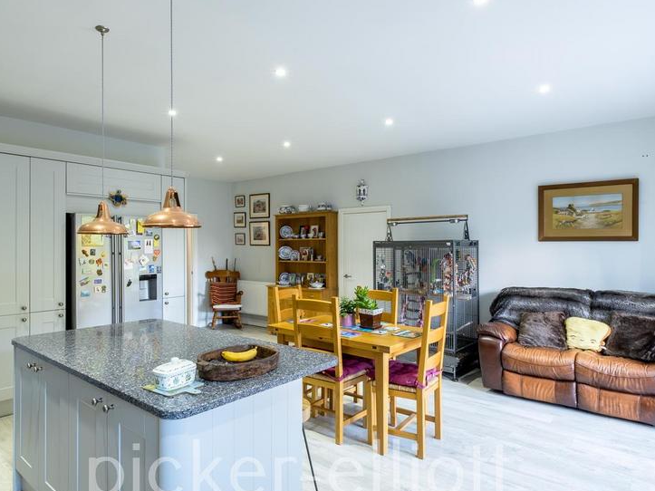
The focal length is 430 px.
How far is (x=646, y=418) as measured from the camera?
3624 mm

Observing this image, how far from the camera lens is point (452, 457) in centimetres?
304

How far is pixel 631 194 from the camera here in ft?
14.5

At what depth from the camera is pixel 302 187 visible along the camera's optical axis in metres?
7.01

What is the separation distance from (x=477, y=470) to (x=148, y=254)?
340cm

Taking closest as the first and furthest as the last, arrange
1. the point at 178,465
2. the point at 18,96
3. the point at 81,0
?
1. the point at 178,465
2. the point at 81,0
3. the point at 18,96

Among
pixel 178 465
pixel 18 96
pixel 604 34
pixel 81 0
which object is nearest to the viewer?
pixel 178 465

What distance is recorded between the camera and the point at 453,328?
16.0ft

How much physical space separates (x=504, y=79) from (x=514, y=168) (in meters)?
2.06

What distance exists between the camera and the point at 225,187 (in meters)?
7.94

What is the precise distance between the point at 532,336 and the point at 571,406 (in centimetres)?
65

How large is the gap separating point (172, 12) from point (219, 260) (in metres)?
6.06

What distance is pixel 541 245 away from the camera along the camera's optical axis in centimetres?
491

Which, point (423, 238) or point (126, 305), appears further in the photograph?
point (423, 238)

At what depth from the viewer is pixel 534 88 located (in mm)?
3421

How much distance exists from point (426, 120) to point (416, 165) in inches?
61.6

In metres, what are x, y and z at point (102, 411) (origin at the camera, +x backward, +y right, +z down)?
(-1.79, -0.95, 0.70)

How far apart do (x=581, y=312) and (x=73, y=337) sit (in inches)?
173

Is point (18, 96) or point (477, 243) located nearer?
point (18, 96)

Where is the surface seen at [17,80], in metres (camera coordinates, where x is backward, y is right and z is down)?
(-2.93, -2.22, -1.18)

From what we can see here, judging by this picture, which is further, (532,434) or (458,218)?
(458,218)

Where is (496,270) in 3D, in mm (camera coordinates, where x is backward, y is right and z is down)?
(-5198, 1941, 283)

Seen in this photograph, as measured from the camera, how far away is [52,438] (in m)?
2.13
